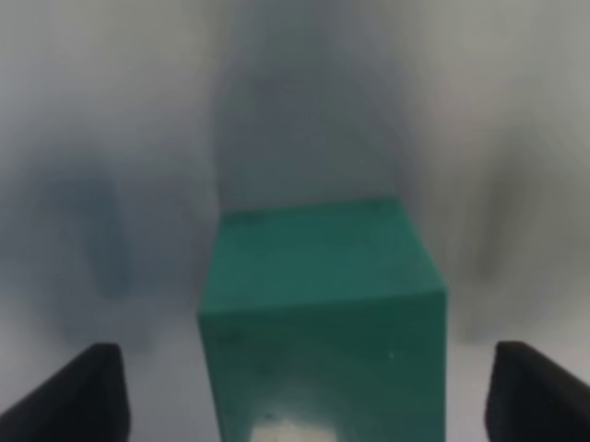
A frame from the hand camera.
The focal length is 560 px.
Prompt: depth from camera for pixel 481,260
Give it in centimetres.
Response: Along the camera's viewing axis, pixel 481,260 is 13.4 centimetres out.

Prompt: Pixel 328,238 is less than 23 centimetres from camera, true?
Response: Yes

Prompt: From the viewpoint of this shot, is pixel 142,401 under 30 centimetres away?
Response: Yes

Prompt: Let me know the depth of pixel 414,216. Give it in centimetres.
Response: The depth of pixel 414,216 is 12.9 centimetres.

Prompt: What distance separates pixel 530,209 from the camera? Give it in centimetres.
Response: Measured from the camera, pixel 530,209 is 12.9 centimetres away.

